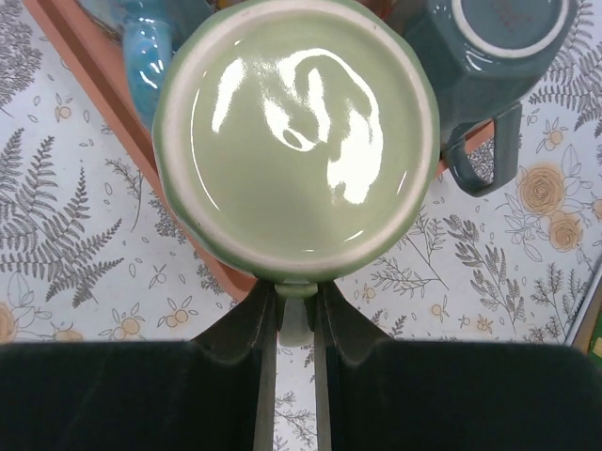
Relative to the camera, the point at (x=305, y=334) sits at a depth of 126 mm.
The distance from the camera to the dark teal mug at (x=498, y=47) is 142 mm.
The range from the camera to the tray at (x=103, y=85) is 230 mm.
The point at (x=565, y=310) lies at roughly 302 mm from the camera.
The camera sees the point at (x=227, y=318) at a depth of 94 mm.
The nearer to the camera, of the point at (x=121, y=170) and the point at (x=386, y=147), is the point at (x=386, y=147).
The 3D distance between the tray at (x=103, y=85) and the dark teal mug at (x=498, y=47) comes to 220 mm.
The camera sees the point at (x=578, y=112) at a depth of 291 mm.
